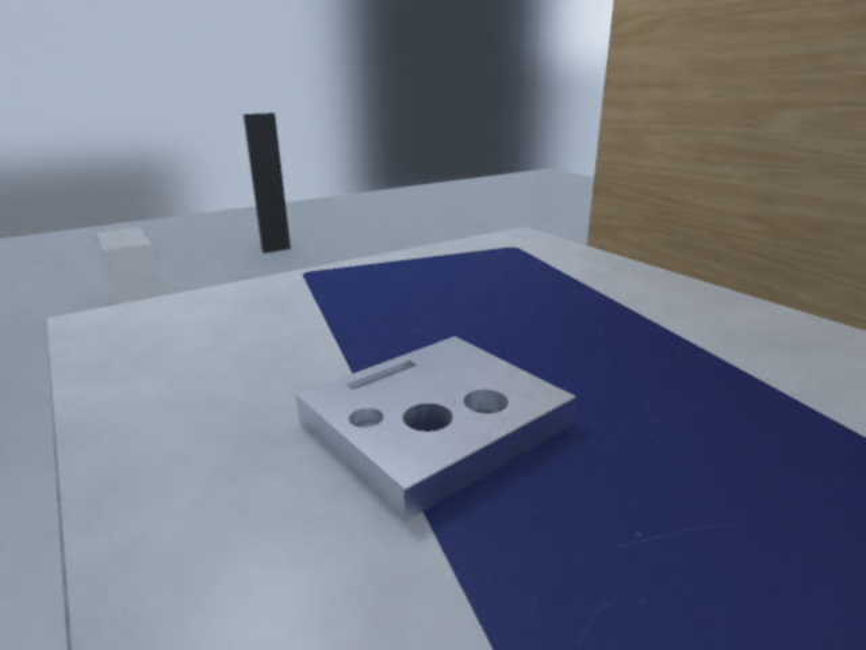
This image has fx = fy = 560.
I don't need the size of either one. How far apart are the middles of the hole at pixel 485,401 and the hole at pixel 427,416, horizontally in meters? 0.038
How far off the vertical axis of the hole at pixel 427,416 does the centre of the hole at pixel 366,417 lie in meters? 0.035
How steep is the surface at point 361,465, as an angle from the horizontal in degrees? 90
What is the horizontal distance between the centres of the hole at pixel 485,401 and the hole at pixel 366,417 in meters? 0.071
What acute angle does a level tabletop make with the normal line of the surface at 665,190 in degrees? 0
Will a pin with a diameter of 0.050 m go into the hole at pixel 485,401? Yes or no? No.
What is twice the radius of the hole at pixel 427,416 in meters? 0.029
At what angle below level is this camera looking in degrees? 24
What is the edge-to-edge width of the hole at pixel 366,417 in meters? 0.020
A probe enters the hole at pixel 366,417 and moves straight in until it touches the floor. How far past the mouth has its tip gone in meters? 0.008
